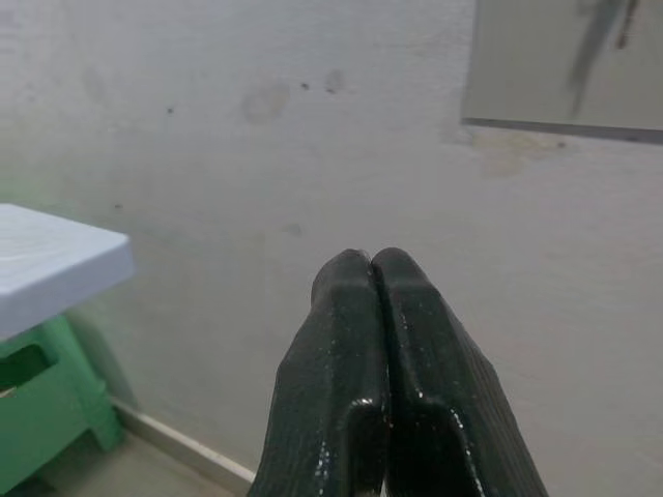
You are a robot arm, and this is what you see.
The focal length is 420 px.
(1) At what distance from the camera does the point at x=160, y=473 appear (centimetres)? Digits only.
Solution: 95.0
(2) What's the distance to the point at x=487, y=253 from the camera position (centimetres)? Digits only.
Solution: 45.0
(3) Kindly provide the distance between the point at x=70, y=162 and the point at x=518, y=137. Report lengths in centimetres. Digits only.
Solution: 81.3
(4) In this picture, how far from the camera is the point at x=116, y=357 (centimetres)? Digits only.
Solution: 95.7
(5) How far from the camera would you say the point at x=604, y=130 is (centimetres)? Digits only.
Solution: 35.7
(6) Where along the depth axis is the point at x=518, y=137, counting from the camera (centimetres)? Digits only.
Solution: 39.1
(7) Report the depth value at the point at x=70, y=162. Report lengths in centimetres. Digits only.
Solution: 82.5
